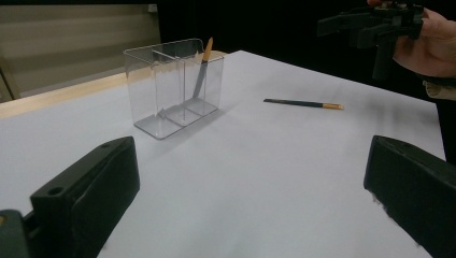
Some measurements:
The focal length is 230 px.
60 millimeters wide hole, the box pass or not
No

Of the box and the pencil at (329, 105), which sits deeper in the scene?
The pencil

